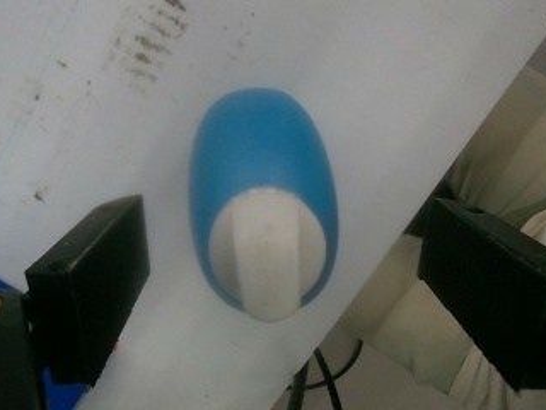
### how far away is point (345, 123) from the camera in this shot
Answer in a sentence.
Along the camera's viewing axis, point (345, 123) is 0.281 m out.

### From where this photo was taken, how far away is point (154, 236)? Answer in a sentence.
Point (154, 236) has a depth from the camera of 0.287 m.

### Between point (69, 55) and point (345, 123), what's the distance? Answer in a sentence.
Measured point to point, point (69, 55) and point (345, 123) are 0.211 m apart.

